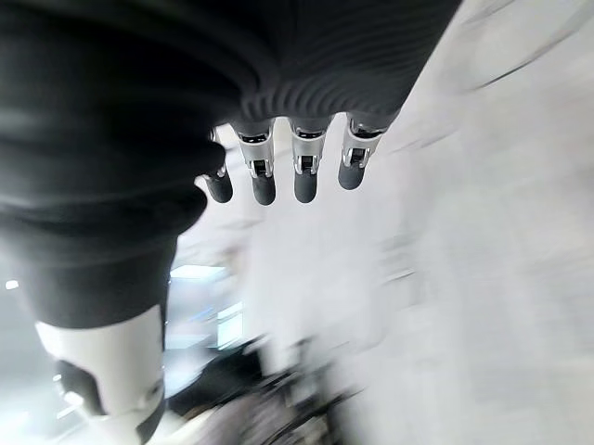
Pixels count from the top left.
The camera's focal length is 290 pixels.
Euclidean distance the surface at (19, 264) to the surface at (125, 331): 26 mm
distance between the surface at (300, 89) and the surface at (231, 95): 20 mm
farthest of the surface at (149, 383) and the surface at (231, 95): the surface at (149, 383)
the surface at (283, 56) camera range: 61 mm
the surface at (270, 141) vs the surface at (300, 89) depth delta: 91 mm
